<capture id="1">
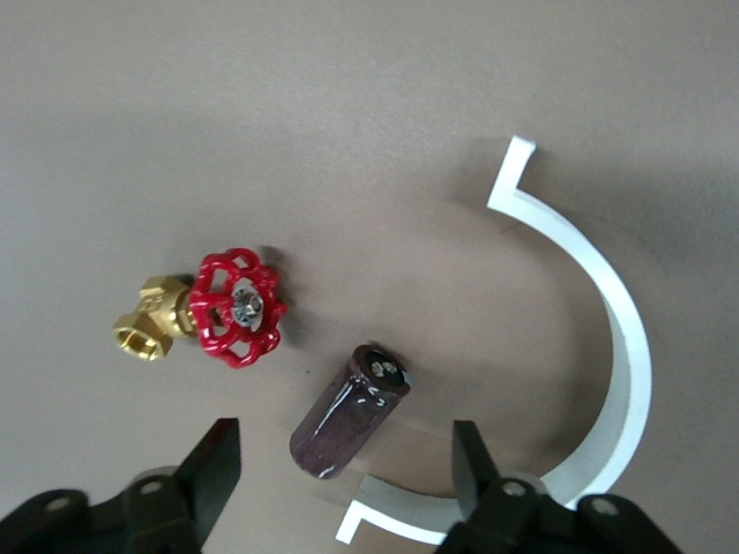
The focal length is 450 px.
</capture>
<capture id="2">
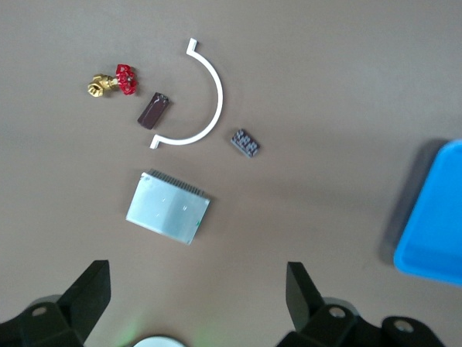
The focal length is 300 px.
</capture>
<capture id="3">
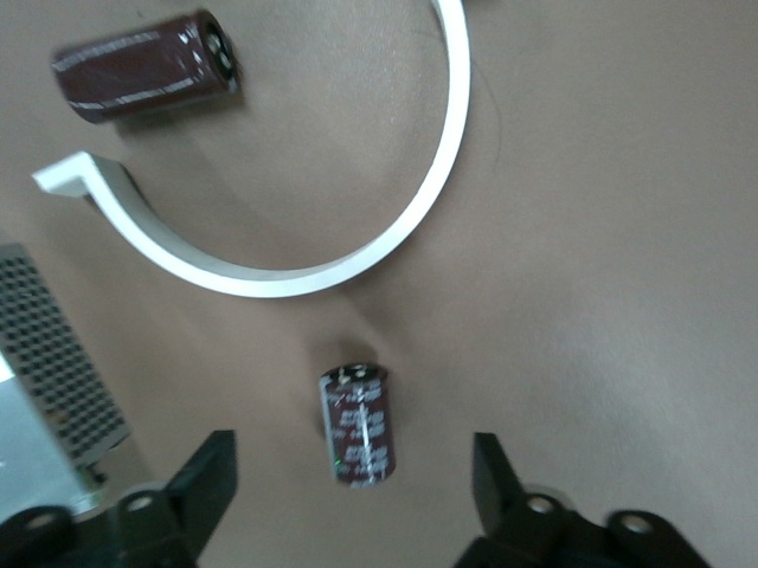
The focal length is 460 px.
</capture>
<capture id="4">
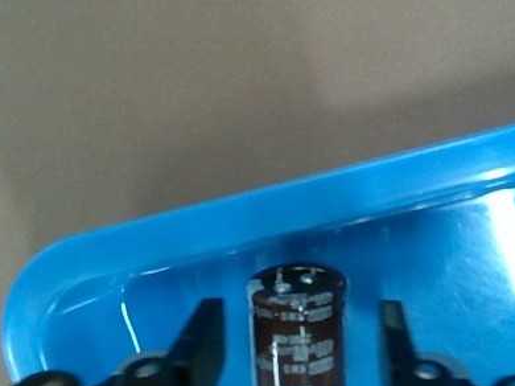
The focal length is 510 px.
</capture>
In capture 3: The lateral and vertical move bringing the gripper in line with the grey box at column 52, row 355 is 0.14 meters to the left and 0.03 meters up.
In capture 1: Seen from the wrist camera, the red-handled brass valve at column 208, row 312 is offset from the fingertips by 0.05 meters to the left.
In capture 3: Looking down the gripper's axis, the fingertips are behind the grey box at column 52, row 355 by 0.05 meters.
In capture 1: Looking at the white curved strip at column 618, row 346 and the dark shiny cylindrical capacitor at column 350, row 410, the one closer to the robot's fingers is the dark shiny cylindrical capacitor.
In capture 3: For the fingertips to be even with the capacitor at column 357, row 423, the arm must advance 0.03 meters.
